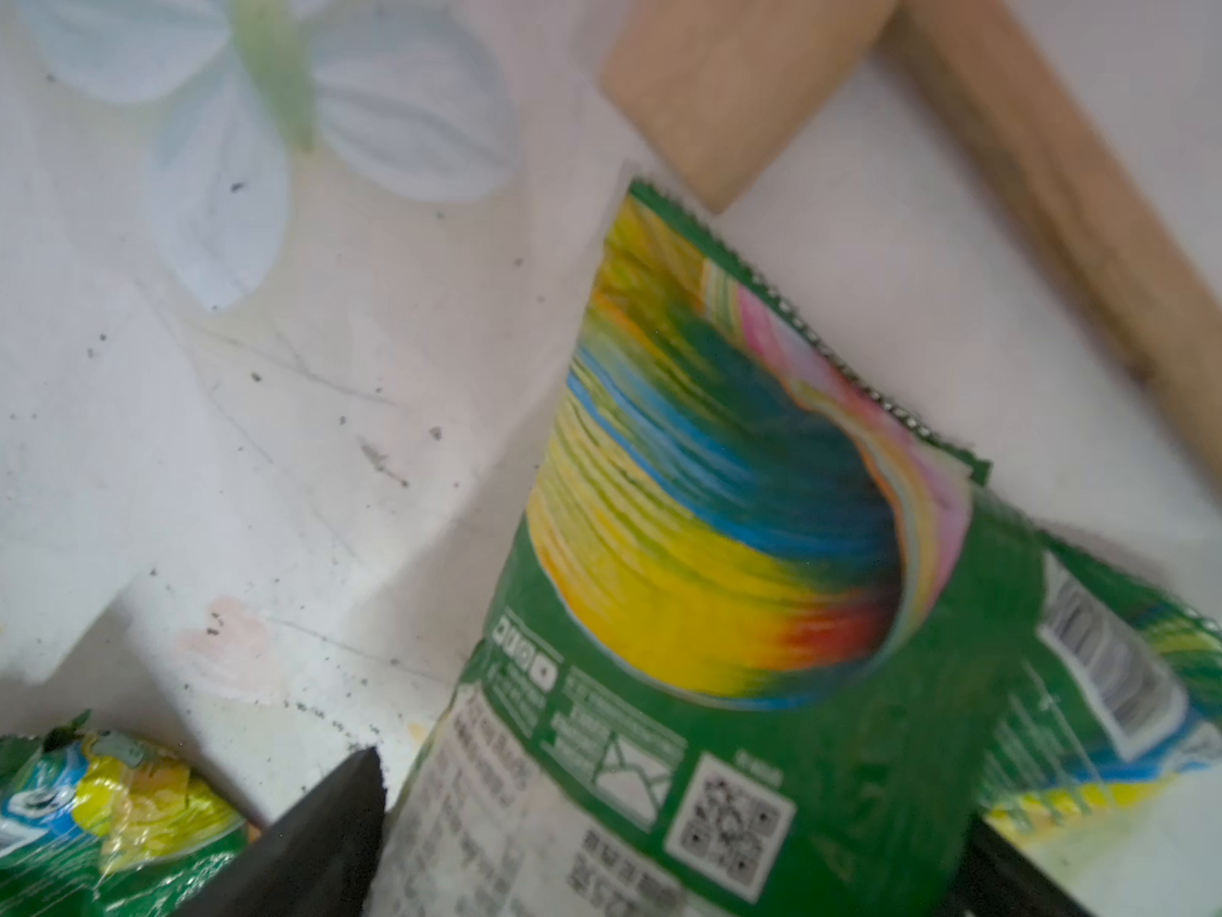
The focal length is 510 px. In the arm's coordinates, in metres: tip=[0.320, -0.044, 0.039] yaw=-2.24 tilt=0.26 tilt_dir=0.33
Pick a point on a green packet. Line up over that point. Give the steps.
Green packet: pixel (72, 823)
Spot straight below the gripper: (647, 669)
Error right in the image ≈ -0.152 m
Error up in the image ≈ -0.048 m
Image right, in the arm's axes = (cos(yaw), sin(yaw)) = (cos(-2.24), sin(-2.24)) = (-0.620, -0.784)
Image up, in the arm's axes = (-sin(yaw), cos(yaw)) = (0.784, -0.620)
Move = error right × image right + error up × image up = -0.152 × (-0.620, -0.784) + (-0.048) × (0.784, -0.620) = (0.057, 0.149) m
New position = tip + move = (0.320, -0.044) + (0.057, 0.149) = (0.377, 0.105) m
Length of the move = √(0.057² + 0.149²) = 0.160 m
Already lined up (within 0.02 m)? 0.160 ≥ 0.02, so no
